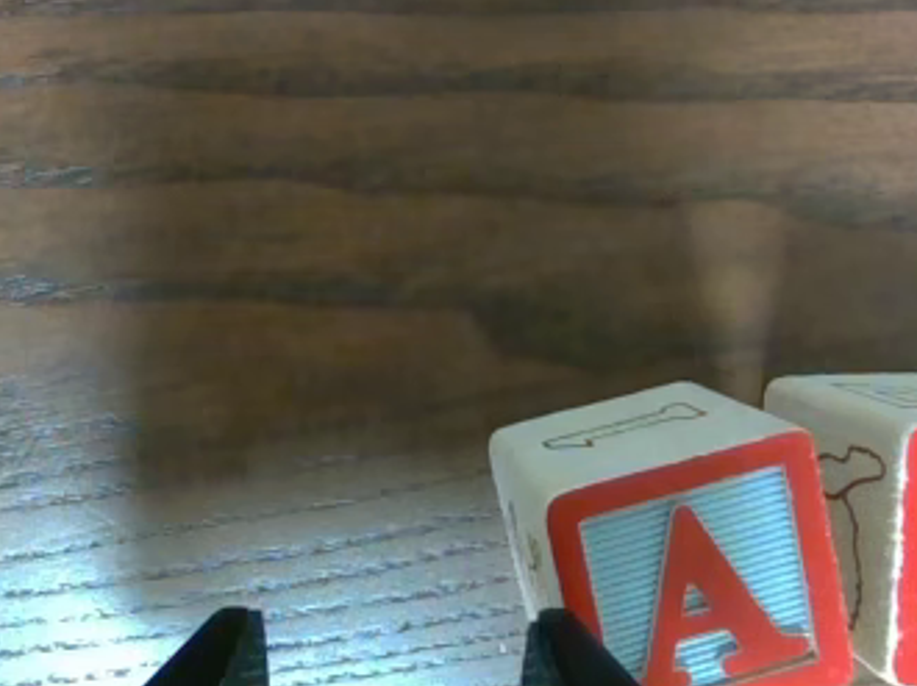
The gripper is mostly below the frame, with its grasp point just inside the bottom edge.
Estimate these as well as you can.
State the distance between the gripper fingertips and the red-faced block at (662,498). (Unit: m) ~0.034 meters
